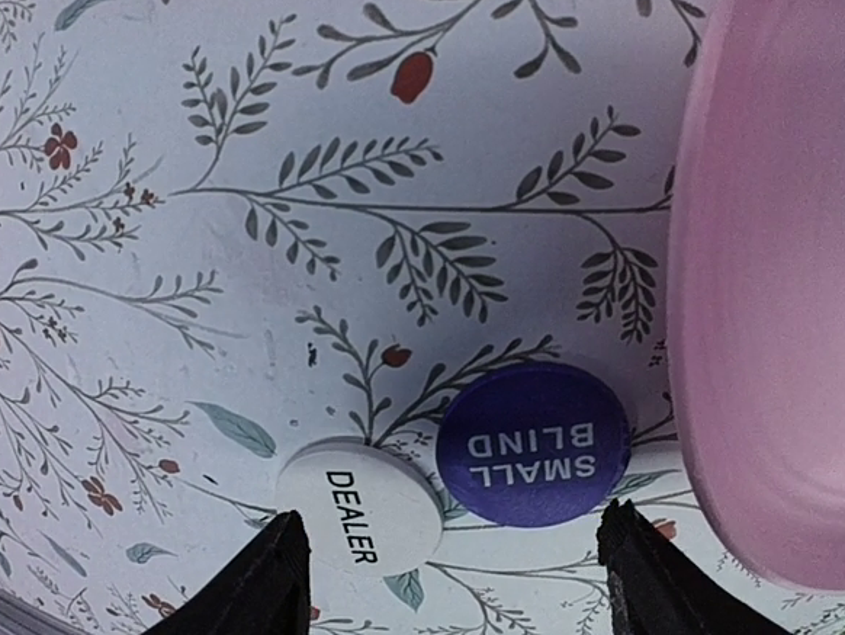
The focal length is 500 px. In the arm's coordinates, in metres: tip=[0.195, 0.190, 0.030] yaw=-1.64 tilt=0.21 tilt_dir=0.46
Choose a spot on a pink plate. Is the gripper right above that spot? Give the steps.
Pink plate: at (789, 278)
Spot straight below the gripper: (463, 477)
Offset right in the picture ≈ 0.074 m
Offset up in the picture ≈ 0.050 m
Picture right, in the arm's axes = (cos(yaw), sin(yaw)) = (cos(-1.64), sin(-1.64)) = (-0.069, -0.998)
Picture up, in the arm's axes = (-sin(yaw), cos(yaw)) = (0.998, -0.069)
Move = offset right · picture right + offset up · picture up = 0.074 · (-0.069, -0.998) + 0.050 · (0.998, -0.069) = (0.045, -0.077) m
Goal = tip + move = (0.195, 0.190) + (0.045, -0.077) = (0.240, 0.113) m
Distance to move = √(0.045² + (-0.077)²) = 0.089 m
Lined up (within 0.02 m)? 0.089 ≥ 0.02, so no
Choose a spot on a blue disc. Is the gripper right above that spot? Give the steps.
Blue disc: at (535, 438)
Spot straight below the gripper: (463, 477)
Offset right in the picture ≈ 0.017 m
Offset up in the picture ≈ 0.012 m
Picture right, in the arm's axes = (cos(yaw), sin(yaw)) = (cos(-1.64), sin(-1.64)) = (-0.069, -0.998)
Picture up, in the arm's axes = (-sin(yaw), cos(yaw)) = (0.998, -0.069)
Move = offset right · picture right + offset up · picture up = 0.017 · (-0.069, -0.998) + 0.012 · (0.998, -0.069) = (0.011, -0.018) m
Goal = tip + move = (0.195, 0.190) + (0.011, -0.018) = (0.206, 0.172) m
Distance to move = √(0.011² + (-0.018)²) = 0.021 m
Lined up (within 0.02 m)? 0.021 ≥ 0.02, so no
